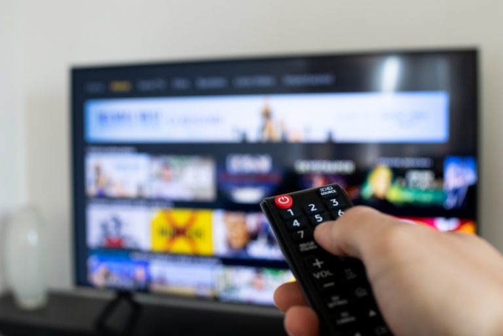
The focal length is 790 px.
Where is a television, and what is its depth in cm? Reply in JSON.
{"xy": [251, 151], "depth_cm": 186.3}
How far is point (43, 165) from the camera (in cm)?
225.7
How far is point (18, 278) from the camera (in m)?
2.075
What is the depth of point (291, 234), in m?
1.185
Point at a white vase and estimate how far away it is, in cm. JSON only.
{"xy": [26, 258], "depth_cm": 207.6}
